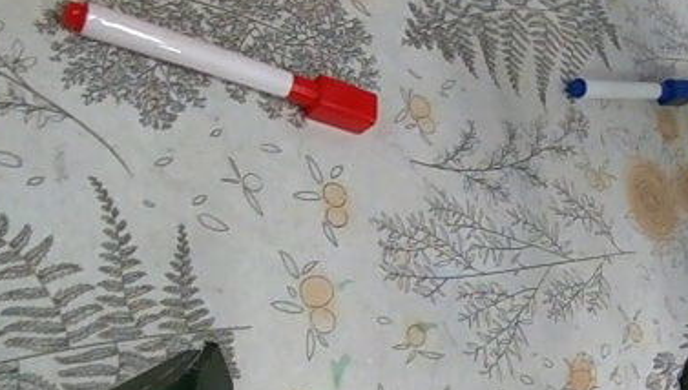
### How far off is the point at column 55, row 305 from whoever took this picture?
8.7 in

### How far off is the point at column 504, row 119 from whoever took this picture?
13.7 in

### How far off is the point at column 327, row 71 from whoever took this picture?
11.8 in

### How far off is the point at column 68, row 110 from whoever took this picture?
9.5 in

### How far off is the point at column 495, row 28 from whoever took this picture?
14.2 in

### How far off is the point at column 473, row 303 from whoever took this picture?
11.9 in

